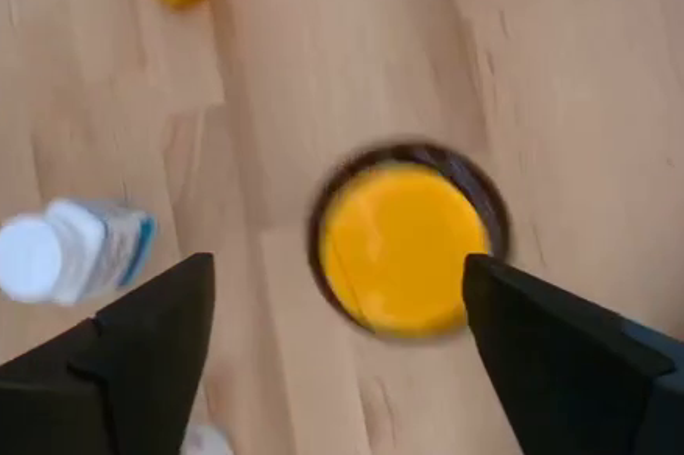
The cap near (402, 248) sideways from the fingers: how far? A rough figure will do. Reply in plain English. Approximately 19 millimeters right.
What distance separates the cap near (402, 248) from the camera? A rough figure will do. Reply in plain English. About 138 millimeters.
